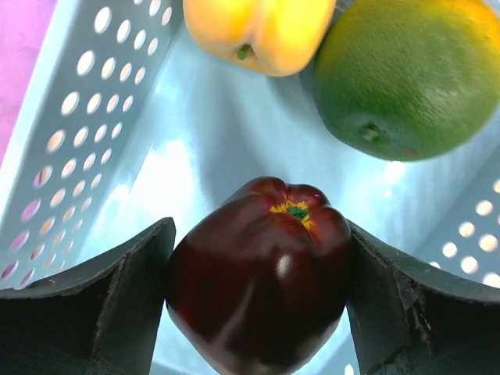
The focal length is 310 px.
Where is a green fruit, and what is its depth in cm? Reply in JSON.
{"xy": [407, 78], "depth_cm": 10.7}
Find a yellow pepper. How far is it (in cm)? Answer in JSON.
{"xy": [269, 37], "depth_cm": 11.5}
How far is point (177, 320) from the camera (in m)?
0.114
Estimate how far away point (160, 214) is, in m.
0.187
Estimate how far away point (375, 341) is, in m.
0.099
